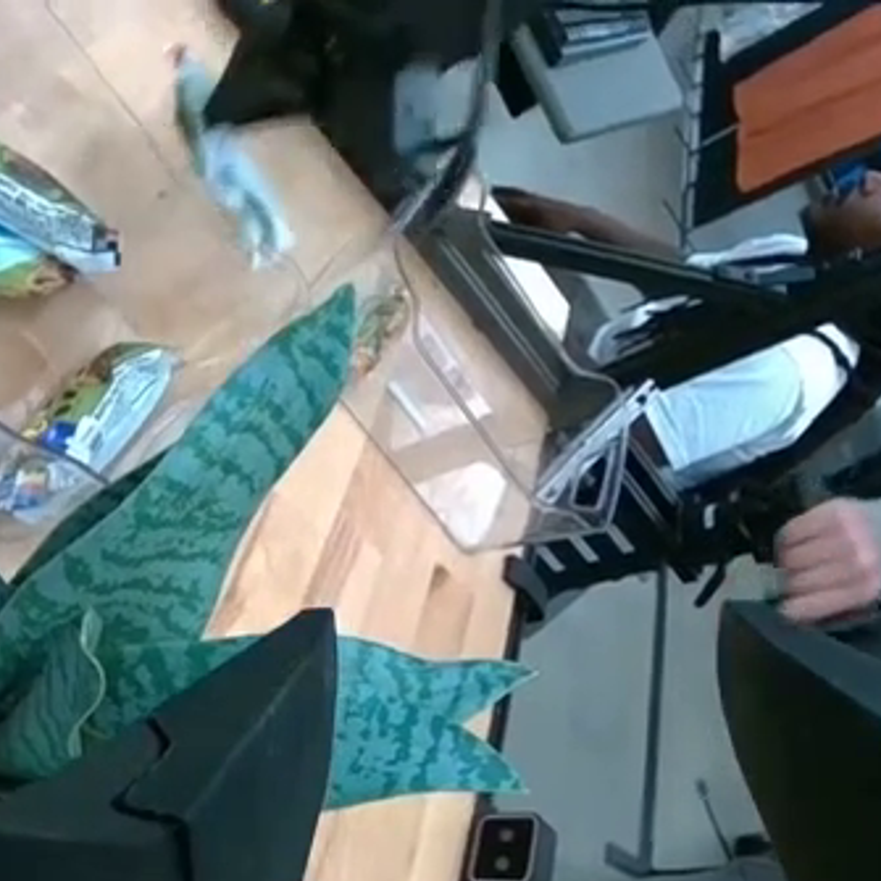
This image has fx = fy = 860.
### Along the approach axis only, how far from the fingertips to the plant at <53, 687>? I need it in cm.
6.2 centimeters ahead.

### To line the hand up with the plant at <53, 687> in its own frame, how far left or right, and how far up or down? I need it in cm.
Go 9.6 centimeters to the left and 5.0 centimeters down.

